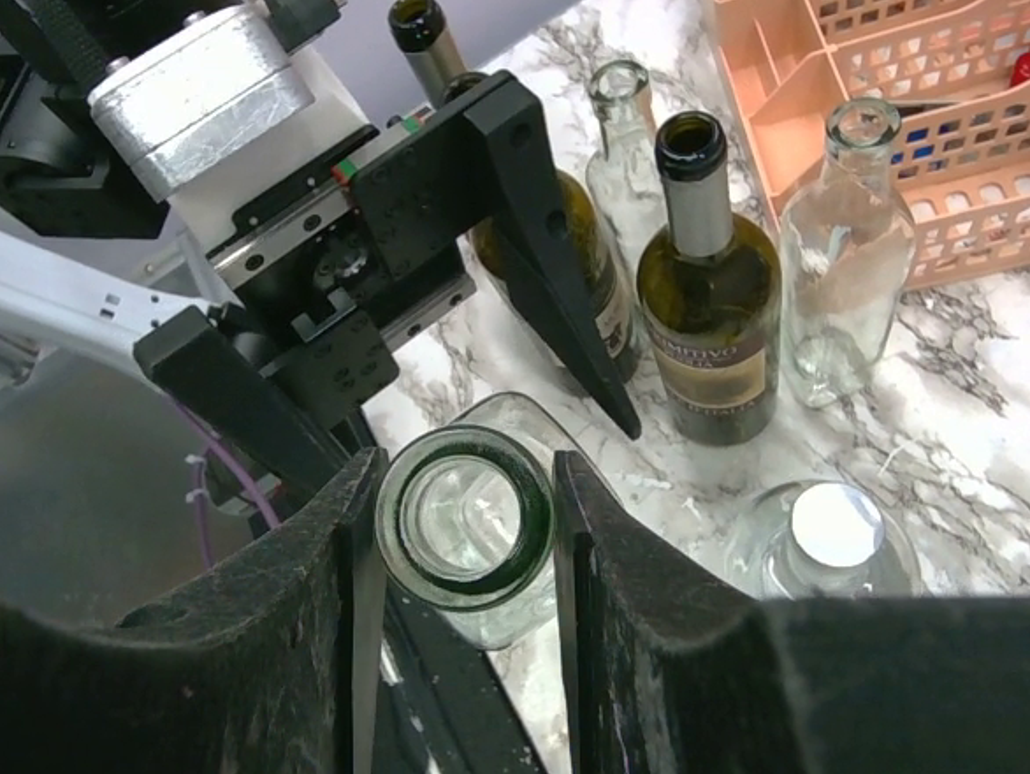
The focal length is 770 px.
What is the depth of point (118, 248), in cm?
79.0
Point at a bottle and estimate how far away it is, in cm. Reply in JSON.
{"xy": [709, 264], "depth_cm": 36.4}
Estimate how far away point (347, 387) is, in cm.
27.7
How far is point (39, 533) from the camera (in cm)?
69.9
